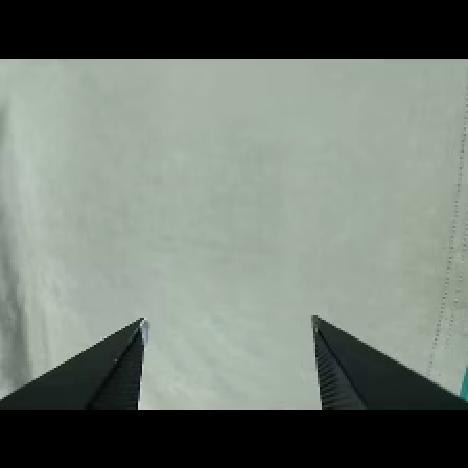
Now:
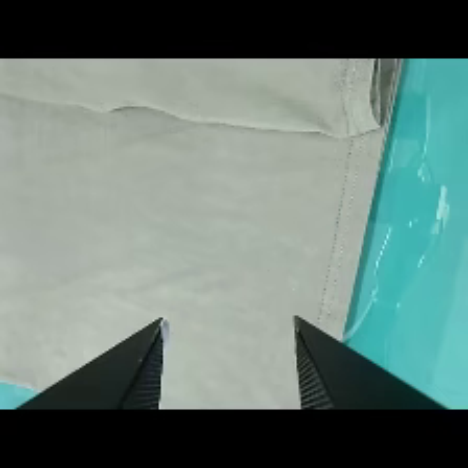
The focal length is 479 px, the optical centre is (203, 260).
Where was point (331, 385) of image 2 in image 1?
on the gripper
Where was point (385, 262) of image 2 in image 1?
out of view
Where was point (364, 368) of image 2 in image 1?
on the gripper
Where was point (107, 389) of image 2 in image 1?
on the gripper
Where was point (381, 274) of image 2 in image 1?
out of view
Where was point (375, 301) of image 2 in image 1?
out of view
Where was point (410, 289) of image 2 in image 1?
out of view
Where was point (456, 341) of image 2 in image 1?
out of view
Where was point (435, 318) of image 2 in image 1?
out of view
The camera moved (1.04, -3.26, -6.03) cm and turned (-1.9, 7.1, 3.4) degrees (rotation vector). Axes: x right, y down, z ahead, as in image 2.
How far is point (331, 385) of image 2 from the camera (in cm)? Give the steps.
Match in image 1: it moves with the camera, so can't triangulate
Estimated depth ≈ 12.1 cm
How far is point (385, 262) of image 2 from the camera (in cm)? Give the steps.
Match in image 1: out of view, so can't triangulate
Estimated depth ≈ 32.1 cm
